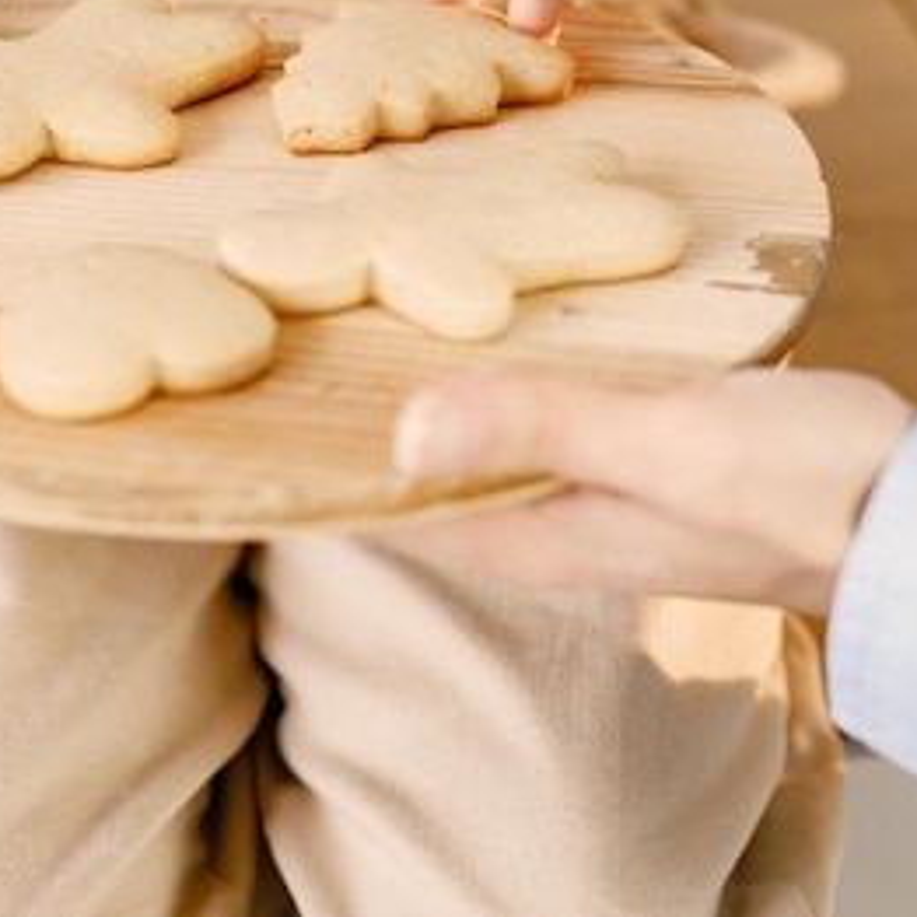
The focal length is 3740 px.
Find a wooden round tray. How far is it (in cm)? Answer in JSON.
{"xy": [278, 449], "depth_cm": 84.8}
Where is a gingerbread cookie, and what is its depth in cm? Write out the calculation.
Position in the image: (456, 236)
Endpoints: (222, 260), (684, 215)
Apparent size = sqrt((684 - 222)**2 + (260 - 215)**2) = 464 px
True size ~ 11.2 cm
Distance from the camera = focal length * true size / apparent size = 3740 * 11.2 / 464 = 90.3 cm
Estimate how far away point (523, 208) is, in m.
0.911
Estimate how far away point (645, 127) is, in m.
0.988
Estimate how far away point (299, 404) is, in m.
0.864
